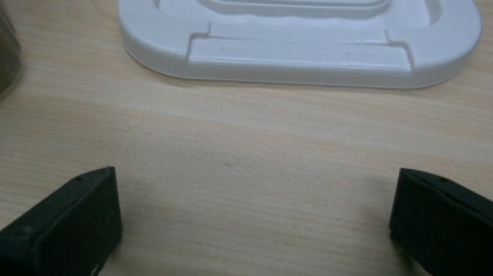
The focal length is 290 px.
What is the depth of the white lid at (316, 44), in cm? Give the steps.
True size: about 15.2 cm
Endpoints: (124, 44), (476, 44)
Size in pixels = 476 - 124 = 352 px
Depth = focal length * true size / size in pixels = 290 * 15.2 / 352 = 12.5 cm
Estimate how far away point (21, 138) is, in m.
0.114
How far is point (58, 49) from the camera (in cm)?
13.8
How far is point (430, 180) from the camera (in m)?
0.073
